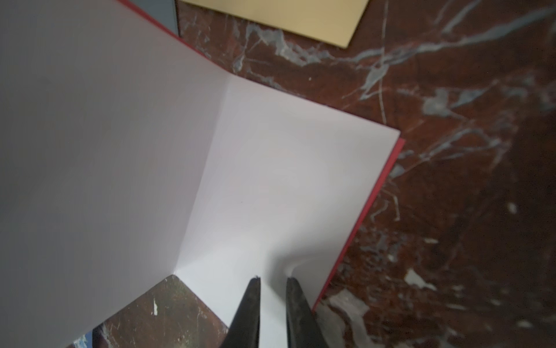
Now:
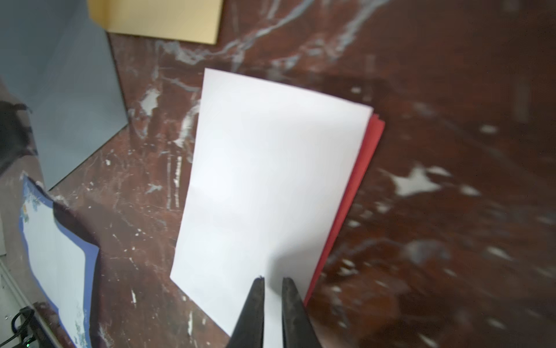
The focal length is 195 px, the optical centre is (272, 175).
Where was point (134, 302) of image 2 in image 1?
[154, 315]
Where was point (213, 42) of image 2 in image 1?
[345, 45]
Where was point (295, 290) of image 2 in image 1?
on the gripper
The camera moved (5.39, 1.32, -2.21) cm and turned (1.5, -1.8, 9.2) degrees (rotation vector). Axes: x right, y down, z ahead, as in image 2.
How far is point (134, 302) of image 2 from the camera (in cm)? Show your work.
Match in image 1: (154, 315)
Lens distortion: small, but non-square pixels can throw off triangulation
Depth by eye ≈ 17.4 cm
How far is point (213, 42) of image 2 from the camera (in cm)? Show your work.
Match in image 1: (345, 45)
Lens distortion: small, but non-square pixels can throw off triangulation
Depth by eye ≈ 10.1 cm
